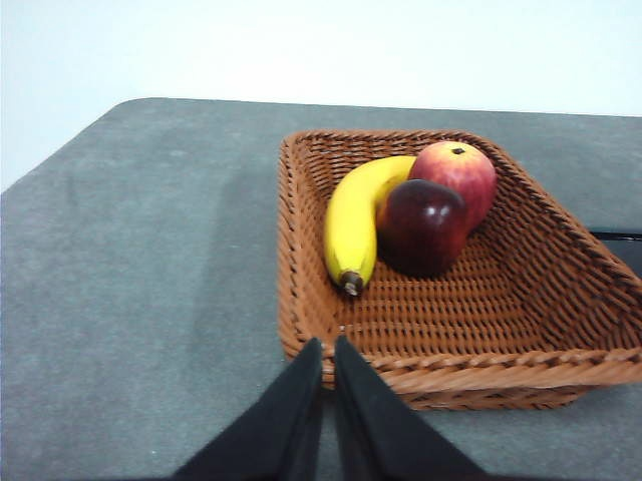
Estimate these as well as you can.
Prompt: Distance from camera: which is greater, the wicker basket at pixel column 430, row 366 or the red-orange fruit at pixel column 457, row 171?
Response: the red-orange fruit

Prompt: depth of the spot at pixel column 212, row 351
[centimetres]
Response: 27.3 centimetres

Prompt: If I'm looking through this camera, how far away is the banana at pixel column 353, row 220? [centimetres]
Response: 31.4 centimetres

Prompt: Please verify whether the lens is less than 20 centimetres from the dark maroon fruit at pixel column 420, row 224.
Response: no

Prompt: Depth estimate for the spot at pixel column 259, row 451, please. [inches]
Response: 2.9 inches

